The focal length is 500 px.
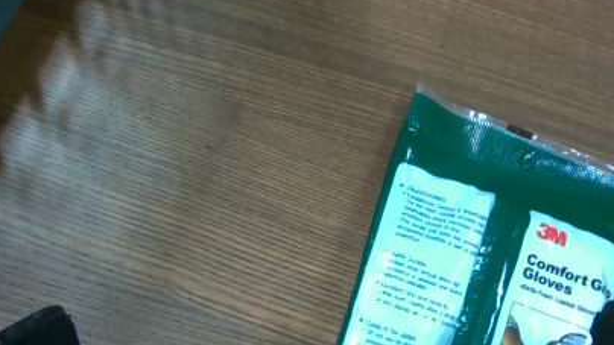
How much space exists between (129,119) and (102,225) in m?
0.055

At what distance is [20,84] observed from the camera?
0.254 m

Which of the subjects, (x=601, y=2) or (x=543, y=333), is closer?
(x=543, y=333)

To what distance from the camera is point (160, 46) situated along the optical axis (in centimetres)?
26.4

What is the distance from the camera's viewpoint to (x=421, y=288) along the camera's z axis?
23.2cm

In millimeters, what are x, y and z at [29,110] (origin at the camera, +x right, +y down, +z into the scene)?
(-138, -31, 252)

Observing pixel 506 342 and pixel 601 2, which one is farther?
pixel 601 2

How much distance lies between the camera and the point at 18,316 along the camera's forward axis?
23.3 cm

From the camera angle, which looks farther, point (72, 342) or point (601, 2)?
point (601, 2)

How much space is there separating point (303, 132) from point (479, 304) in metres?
0.122

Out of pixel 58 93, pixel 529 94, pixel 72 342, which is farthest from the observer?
pixel 529 94

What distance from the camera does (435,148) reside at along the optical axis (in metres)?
0.254

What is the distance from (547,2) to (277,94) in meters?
0.175

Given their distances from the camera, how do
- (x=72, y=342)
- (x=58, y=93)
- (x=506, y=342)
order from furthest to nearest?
(x=58, y=93)
(x=506, y=342)
(x=72, y=342)

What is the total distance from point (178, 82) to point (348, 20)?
0.327 feet

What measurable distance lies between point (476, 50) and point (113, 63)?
20.0cm

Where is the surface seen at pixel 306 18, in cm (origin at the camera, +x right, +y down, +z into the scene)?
(0.0, -8.6, 27.4)

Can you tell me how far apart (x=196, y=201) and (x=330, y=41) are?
112mm

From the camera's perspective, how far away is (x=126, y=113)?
0.256 m

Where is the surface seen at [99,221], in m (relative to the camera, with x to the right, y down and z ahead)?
(-0.100, 0.023, 0.244)

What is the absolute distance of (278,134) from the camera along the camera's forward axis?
0.259 meters

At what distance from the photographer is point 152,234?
24.5 centimetres

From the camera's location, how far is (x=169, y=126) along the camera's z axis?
256 mm
